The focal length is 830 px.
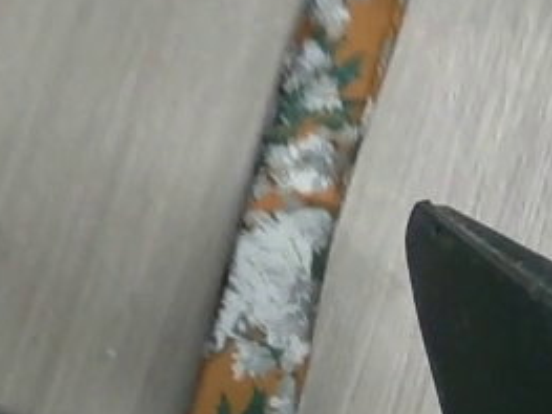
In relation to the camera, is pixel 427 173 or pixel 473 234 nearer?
pixel 473 234

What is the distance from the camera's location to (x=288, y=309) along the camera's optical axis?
288 millimetres

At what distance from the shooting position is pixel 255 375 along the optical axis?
280 mm

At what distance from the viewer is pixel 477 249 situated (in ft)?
0.404

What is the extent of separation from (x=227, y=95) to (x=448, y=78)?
0.285 ft

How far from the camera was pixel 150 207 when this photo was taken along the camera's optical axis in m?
0.322

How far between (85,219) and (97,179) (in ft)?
0.054

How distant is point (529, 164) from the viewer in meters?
0.328

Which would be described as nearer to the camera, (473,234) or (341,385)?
(473,234)

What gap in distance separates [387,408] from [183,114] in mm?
135

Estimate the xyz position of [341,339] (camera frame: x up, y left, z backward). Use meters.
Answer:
(-0.049, -0.024, -0.320)

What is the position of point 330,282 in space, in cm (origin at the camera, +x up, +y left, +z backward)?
(-2.8, -2.0, -32.2)

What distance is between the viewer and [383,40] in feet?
1.036

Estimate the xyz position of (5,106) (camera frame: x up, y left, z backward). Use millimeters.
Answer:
(41, 110, -324)

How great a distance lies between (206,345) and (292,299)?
47 millimetres

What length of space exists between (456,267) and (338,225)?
19.3cm

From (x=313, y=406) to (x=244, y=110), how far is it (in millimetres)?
115

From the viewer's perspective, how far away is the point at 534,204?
0.326m

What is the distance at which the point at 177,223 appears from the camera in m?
0.322

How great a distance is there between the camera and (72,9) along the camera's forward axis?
1.075 feet
